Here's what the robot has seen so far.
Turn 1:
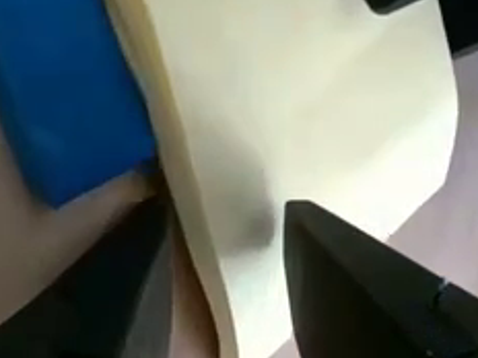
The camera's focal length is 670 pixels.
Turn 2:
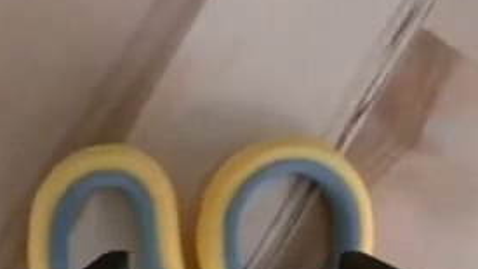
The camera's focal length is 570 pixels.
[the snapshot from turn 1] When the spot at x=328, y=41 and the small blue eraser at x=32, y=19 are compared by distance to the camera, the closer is the small blue eraser at x=32, y=19.
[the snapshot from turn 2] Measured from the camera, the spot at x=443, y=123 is 5.3 in away.
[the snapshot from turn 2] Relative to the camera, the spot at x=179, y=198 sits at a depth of 4.8 in.
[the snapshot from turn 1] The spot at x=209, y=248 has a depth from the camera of 4.2 in.
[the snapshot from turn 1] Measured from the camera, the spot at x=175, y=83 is 3.9 in away.
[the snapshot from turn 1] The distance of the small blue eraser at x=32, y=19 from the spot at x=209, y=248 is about 1.8 in.
